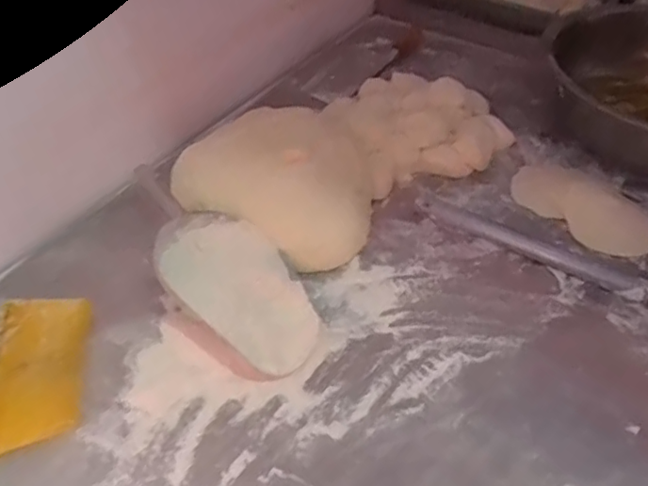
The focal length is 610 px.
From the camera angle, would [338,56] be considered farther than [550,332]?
Yes

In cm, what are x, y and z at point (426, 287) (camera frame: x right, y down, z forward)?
(12.0, 5.2, 71.8)

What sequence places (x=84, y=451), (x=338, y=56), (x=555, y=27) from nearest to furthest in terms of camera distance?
(x=84, y=451), (x=555, y=27), (x=338, y=56)

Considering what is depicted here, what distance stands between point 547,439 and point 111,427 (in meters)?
0.416

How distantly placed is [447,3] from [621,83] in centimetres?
33.6

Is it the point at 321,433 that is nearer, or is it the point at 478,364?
the point at 321,433

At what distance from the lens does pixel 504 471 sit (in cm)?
55.2

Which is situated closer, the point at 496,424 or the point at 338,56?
the point at 496,424

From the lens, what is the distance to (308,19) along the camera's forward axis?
3.429 ft

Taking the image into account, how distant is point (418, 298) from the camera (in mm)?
707

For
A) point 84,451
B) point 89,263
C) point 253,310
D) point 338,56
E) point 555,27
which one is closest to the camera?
point 84,451

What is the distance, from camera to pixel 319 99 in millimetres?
982

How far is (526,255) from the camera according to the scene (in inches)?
29.75

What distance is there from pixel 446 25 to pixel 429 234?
560 millimetres

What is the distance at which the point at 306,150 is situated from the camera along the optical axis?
75.9 cm

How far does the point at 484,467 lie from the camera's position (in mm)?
555

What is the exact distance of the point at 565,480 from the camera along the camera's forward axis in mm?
558

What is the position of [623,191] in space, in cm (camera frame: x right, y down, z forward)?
(41.9, -7.2, 85.8)

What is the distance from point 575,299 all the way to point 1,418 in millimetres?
620

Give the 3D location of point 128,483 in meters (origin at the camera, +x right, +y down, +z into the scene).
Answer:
(-0.169, 0.209, 0.531)

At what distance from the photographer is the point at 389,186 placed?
32.79 inches

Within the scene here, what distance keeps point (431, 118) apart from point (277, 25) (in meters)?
0.321

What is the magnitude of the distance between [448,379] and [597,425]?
14.9cm
